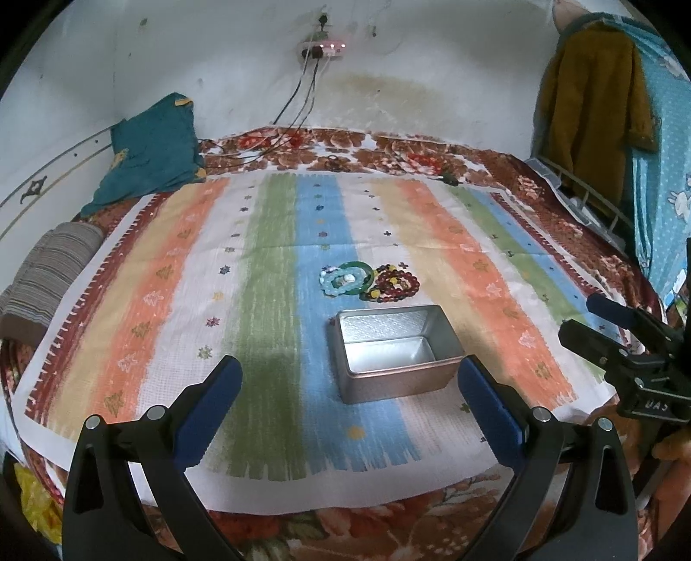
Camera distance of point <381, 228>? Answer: 591 mm
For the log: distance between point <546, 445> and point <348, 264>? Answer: 448 mm
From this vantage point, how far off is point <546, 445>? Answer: 48 mm
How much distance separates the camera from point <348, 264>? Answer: 485 mm
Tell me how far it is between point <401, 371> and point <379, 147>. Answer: 951 mm
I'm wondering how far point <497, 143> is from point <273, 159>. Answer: 1099 mm
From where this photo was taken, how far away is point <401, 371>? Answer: 264 mm
